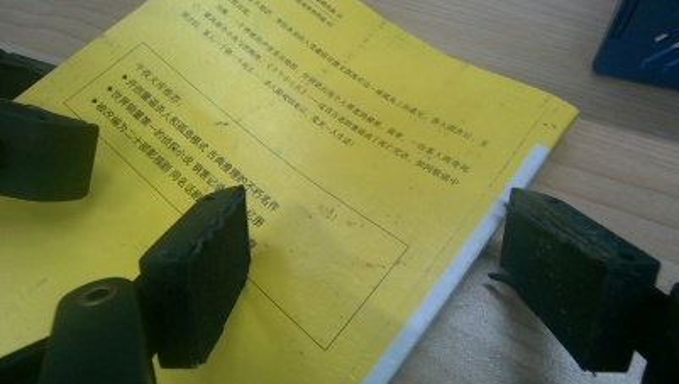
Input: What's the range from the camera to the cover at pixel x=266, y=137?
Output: 4.8 inches
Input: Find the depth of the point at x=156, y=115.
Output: 4.9 inches
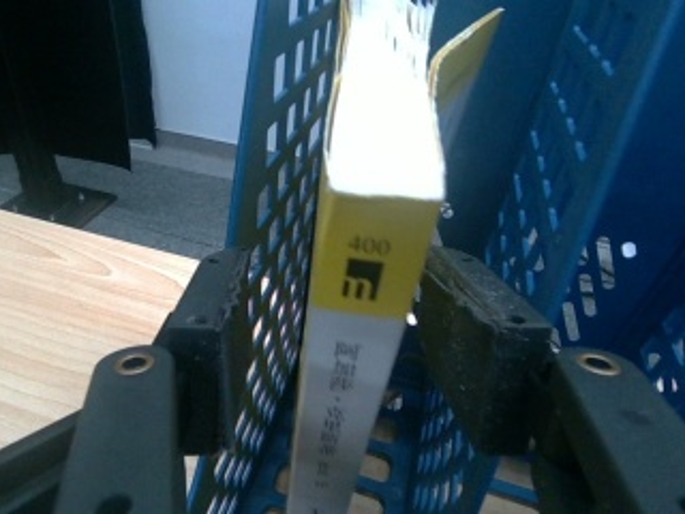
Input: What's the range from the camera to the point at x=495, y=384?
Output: 3.0 inches
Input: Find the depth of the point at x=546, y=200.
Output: 5.6 inches
